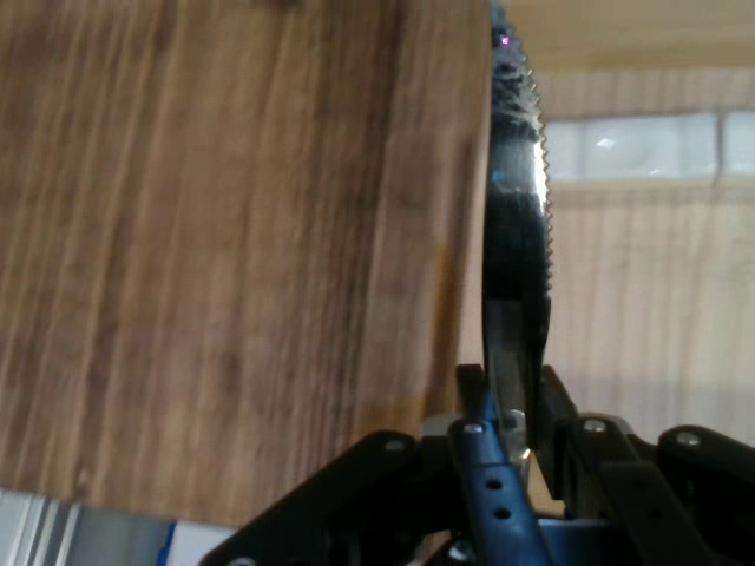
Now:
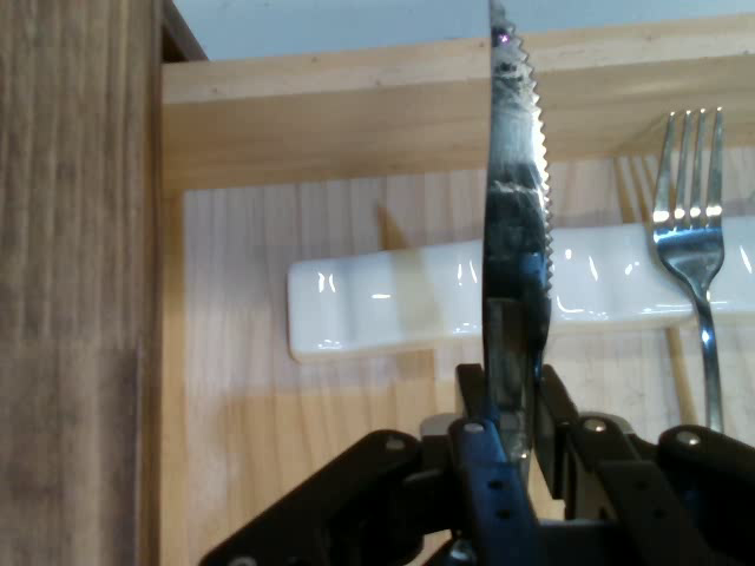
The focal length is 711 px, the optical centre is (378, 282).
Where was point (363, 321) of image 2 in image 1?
[589, 164]
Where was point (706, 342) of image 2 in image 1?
out of view
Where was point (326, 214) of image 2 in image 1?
[569, 96]
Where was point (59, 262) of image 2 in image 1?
[433, 89]
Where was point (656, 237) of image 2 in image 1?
out of view
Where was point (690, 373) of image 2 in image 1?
out of view
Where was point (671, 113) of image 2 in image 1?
out of view
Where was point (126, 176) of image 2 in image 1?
[474, 43]
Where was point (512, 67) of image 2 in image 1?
moved
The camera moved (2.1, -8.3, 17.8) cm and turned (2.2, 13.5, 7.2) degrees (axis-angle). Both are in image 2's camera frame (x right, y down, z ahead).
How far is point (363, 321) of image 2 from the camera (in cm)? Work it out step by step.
Match in image 1: (589, 164)
Lens distortion: small
Without the rotation = (589, 164) rotated by (-2.2, -13.5, -7.2) degrees = (401, 182)
Parallax in y = 182 - 321 = -139 px
Pixels from centre = 182 - 282 = -100 px
Depth = (focal length * move down - pixels from centre * move ahead) / parallax = (711 * (-8.3) - (-100) * 17.8) / (-139) = (-5901.3 - (-1780)) / (-139) = -4121.3 / (-139) = 29.6 cm
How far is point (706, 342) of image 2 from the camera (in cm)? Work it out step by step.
Match in image 1: out of view, so can't triangulate
Depth ≈ 28.4 cm
